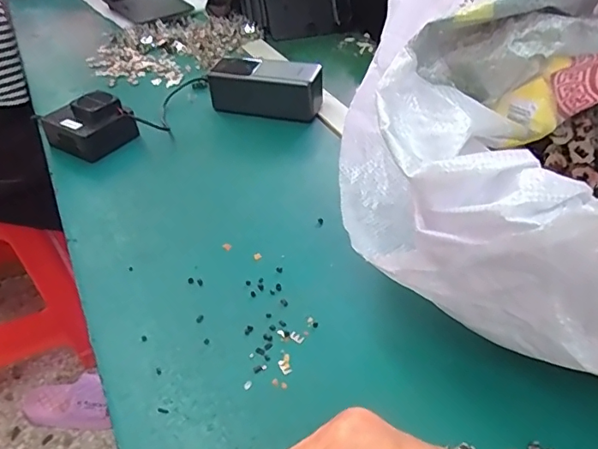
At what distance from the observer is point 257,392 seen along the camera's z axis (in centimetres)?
33.1

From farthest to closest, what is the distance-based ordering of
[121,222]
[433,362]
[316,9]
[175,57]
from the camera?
[316,9], [175,57], [121,222], [433,362]

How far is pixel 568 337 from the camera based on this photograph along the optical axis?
274mm

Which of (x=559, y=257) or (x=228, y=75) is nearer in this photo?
(x=559, y=257)

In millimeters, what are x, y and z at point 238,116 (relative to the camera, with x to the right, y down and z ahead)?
(-73, -131, 619)

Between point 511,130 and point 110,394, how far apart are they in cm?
29.9

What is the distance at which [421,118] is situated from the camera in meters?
0.300

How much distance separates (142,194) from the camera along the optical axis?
498 millimetres

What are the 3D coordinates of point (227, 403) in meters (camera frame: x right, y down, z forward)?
(-0.046, 0.114, 0.326)

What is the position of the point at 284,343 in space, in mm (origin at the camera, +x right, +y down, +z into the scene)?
(-11, 84, 362)

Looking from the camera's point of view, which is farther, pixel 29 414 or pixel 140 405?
pixel 29 414

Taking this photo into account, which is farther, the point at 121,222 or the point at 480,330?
the point at 121,222

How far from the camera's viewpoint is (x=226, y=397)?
1.078 feet

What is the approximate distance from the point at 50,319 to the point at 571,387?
42.28 inches

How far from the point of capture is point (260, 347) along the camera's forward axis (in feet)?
1.177

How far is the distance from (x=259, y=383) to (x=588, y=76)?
11.44 inches

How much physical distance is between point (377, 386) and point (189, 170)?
30.2 cm

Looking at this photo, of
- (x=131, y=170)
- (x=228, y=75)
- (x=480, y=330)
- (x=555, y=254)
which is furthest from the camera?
(x=228, y=75)

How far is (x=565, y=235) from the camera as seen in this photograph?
0.229 meters

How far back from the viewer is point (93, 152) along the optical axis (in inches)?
21.48

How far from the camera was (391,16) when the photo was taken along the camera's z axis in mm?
341

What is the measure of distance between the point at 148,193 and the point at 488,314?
339mm

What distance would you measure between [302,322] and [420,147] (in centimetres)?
15.6
